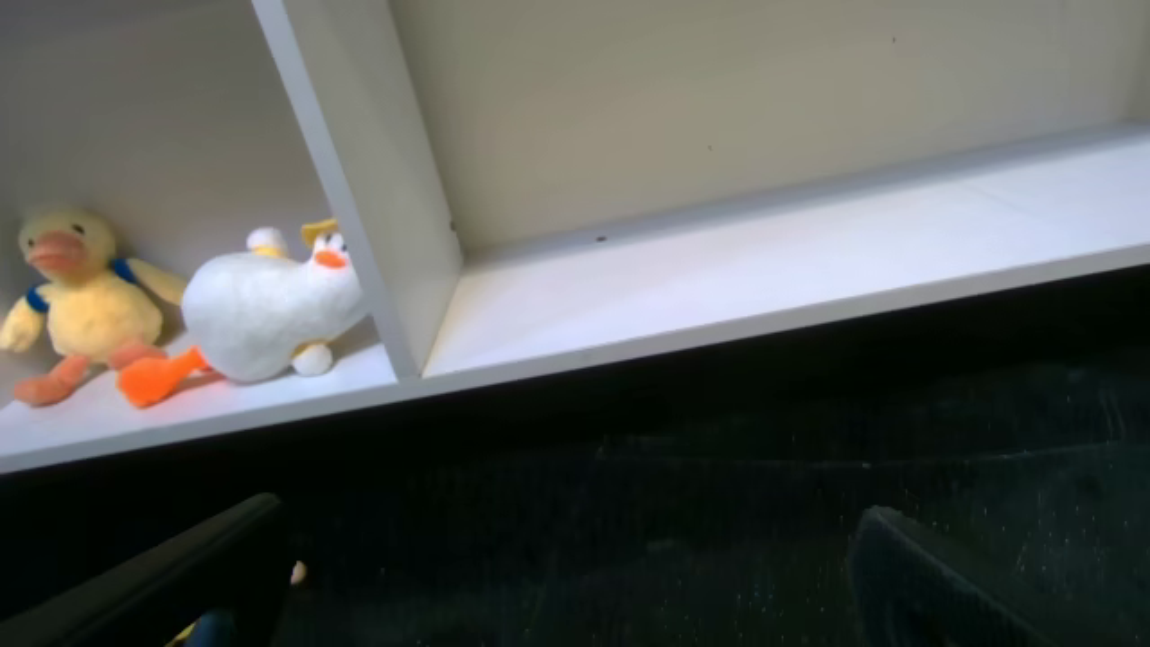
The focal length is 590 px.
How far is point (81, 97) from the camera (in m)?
0.410
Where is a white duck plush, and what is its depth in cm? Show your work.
Location: (270, 306)
Edge pixels: (224, 256), (248, 381)
Apparent size = sqrt((248 - 224)^2 + (381 - 256)^2) = 127 px
Actual size ≈ 7.5 cm
Distance = focal length * actual size / apparent size = 590 * 7.5 / 127 = 34.8 cm
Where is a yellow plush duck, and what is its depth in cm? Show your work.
Location: (101, 315)
Edge pixels: (77, 386), (109, 224)
Apparent size = sqrt((109 - 77)^2 + (386 - 224)^2) = 165 px
Actual size ≈ 12.2 cm
Distance = focal length * actual size / apparent size = 590 * 12.2 / 165 = 43.6 cm
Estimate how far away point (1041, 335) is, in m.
0.379
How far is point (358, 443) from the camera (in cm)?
43.8
